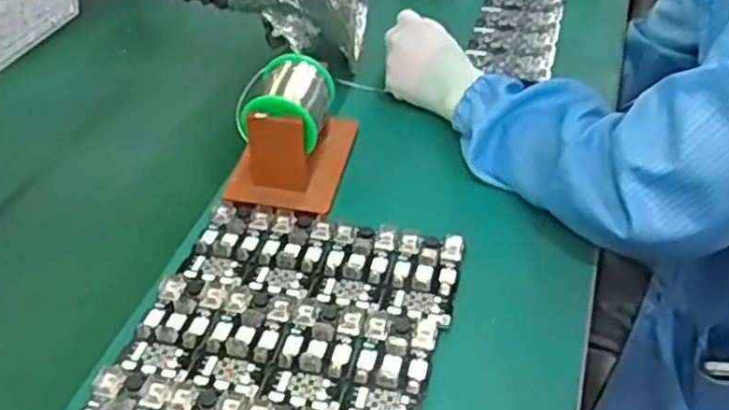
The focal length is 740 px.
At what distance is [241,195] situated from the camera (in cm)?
66.1

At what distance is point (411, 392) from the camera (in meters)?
0.51

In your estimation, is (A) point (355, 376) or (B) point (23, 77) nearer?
(A) point (355, 376)

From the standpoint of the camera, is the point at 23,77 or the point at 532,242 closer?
the point at 532,242

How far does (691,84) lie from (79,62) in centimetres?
69.2

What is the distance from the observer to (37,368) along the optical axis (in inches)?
21.24

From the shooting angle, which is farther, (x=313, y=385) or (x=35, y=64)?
(x=35, y=64)

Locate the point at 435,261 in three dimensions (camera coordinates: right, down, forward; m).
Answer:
(0.058, 0.047, 0.605)

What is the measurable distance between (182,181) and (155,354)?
0.23 meters

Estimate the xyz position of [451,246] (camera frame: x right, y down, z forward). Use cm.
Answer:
(7.2, 3.4, 60.9)

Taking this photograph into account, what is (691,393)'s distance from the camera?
0.83 metres

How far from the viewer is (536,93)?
2.207 ft

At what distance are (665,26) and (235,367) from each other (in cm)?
71.1

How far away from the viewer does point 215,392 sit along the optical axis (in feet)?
1.68

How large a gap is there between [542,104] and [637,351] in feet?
1.14

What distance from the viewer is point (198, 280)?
1.936ft

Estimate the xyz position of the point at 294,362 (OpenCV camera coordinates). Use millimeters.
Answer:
(-51, 115, 530)

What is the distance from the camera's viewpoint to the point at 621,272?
813 mm

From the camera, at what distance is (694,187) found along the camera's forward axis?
1.796 feet

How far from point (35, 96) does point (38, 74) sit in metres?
0.04

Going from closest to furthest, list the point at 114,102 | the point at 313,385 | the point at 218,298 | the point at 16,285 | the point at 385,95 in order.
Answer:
the point at 313,385, the point at 218,298, the point at 16,285, the point at 385,95, the point at 114,102

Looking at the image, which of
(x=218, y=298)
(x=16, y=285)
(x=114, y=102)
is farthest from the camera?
(x=114, y=102)

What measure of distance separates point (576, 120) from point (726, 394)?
398 millimetres
